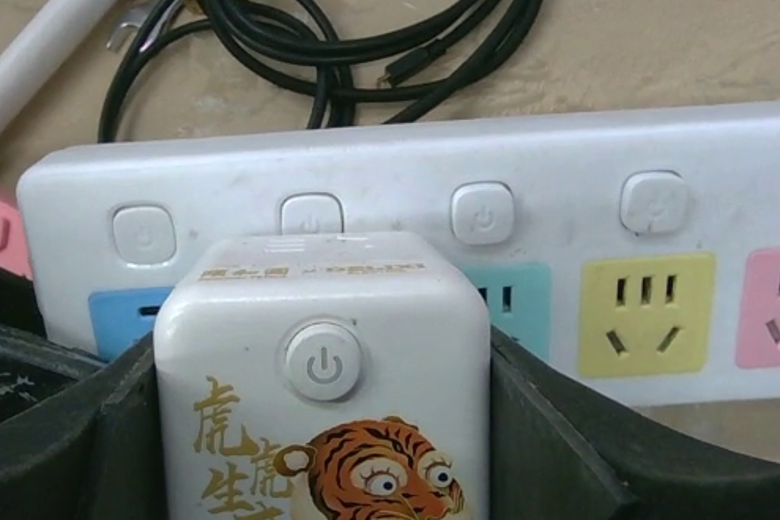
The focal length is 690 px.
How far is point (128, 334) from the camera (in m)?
0.17
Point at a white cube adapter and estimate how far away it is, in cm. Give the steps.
Pixel: (322, 418)
Endpoints: (161, 411), (490, 411)
Span in pixels = 490 - 161 = 329 px
True span ≈ 5.5 cm
Distance from the camera = focal length × true span / span in pixels = 690 × 5.5 / 329 = 11.5 cm
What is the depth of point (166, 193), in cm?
16.5
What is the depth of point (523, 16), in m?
0.29
